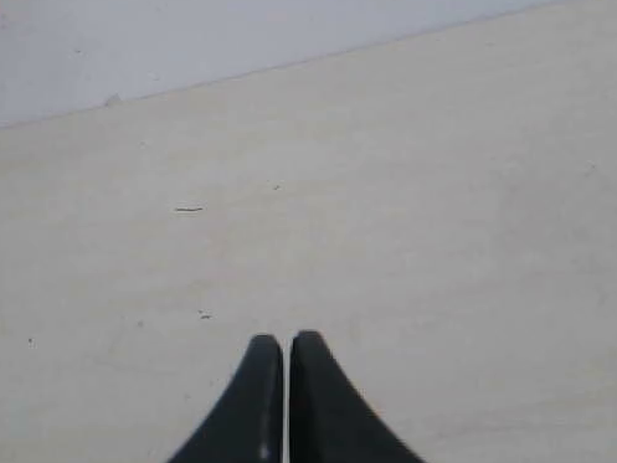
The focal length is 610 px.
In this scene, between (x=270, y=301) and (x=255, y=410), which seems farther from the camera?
(x=270, y=301)

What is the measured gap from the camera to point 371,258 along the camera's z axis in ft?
1.258

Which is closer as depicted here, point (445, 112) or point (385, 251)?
point (385, 251)

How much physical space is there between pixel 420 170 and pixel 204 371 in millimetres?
217

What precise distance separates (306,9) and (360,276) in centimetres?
36.0

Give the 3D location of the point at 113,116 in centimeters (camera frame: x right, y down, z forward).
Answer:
(-20.8, -12.3, 64.3)

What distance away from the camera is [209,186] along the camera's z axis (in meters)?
0.492

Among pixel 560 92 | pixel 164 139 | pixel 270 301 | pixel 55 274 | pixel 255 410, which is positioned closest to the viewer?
pixel 255 410

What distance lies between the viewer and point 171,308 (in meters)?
0.382

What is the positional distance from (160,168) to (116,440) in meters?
0.274

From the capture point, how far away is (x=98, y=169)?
1.811 feet

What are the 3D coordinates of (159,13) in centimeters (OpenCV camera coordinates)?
(-15.2, -22.3, 61.6)

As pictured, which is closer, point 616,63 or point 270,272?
point 270,272

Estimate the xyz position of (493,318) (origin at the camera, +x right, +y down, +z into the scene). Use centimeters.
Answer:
(9.7, 4.6, 32.9)

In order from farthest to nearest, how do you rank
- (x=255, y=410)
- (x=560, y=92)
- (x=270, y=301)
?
1. (x=560, y=92)
2. (x=270, y=301)
3. (x=255, y=410)

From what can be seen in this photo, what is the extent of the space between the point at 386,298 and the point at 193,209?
0.185 metres

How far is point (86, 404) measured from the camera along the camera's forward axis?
0.335 meters

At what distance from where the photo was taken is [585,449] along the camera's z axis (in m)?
0.265

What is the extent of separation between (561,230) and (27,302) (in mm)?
349

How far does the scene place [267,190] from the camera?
470 mm

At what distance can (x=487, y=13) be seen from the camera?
2.088 feet

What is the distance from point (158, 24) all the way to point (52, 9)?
105 mm

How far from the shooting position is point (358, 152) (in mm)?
487
